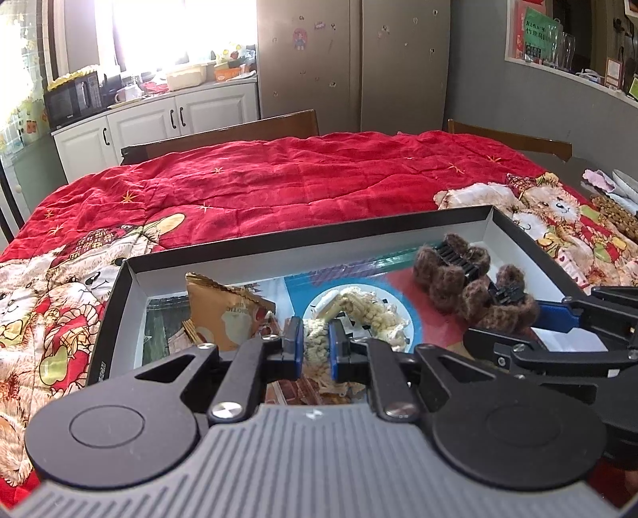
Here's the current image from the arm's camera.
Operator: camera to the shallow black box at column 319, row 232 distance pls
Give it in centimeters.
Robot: 21.9
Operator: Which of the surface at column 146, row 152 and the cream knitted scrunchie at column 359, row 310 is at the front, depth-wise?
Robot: cream knitted scrunchie at column 359, row 310
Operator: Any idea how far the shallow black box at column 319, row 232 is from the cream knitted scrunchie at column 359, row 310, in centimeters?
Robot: 7.4
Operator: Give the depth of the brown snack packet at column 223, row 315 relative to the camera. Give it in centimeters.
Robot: 15.6
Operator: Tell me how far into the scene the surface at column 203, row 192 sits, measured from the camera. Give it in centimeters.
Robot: 34.8
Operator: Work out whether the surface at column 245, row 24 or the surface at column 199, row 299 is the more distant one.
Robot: surface at column 245, row 24
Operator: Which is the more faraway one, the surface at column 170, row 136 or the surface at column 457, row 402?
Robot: surface at column 170, row 136
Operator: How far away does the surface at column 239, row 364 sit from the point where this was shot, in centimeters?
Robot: 8.1
